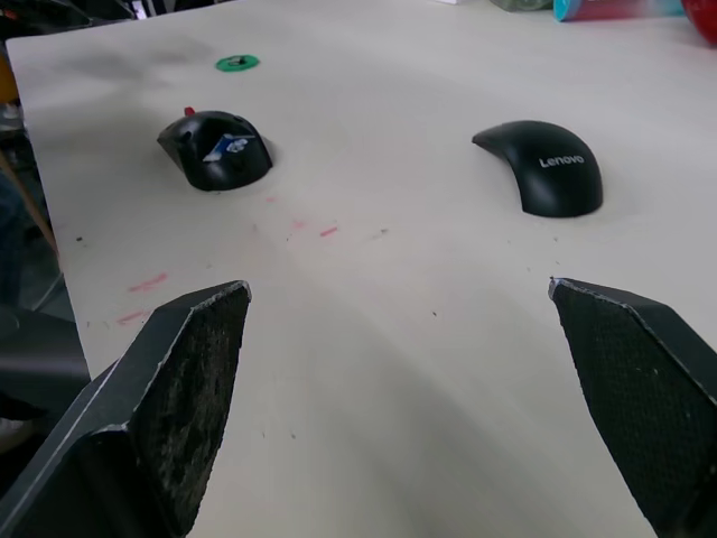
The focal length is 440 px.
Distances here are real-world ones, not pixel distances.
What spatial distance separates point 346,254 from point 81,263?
150 mm

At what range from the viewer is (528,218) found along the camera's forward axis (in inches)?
10.04

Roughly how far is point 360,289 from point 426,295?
0.032 metres

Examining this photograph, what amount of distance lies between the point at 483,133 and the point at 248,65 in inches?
12.13

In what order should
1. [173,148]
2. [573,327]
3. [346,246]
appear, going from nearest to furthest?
[573,327] < [346,246] < [173,148]

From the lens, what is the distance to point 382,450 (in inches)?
5.97

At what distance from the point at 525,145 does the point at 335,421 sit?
21.0 cm

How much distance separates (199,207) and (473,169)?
0.601 feet

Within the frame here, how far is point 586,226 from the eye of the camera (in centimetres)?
24.6

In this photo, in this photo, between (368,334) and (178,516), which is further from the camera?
(368,334)

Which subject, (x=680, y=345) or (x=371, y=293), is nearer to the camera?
(x=680, y=345)

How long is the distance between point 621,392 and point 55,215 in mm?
326

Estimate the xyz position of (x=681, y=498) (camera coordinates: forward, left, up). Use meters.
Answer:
(0.062, -0.046, -0.033)

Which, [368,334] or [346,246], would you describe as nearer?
[368,334]

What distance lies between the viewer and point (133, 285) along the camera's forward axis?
0.751 feet

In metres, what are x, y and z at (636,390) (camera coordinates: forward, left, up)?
(0.072, -0.046, -0.021)

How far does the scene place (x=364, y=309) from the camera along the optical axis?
0.204m

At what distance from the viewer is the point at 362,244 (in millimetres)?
243

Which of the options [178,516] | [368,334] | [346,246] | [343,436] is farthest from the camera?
[346,246]

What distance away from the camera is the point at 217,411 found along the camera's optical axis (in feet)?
0.264

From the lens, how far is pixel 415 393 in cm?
16.8

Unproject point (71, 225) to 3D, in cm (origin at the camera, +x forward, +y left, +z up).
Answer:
(27.4, 18.2, 2.5)

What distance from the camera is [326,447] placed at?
15.3 centimetres
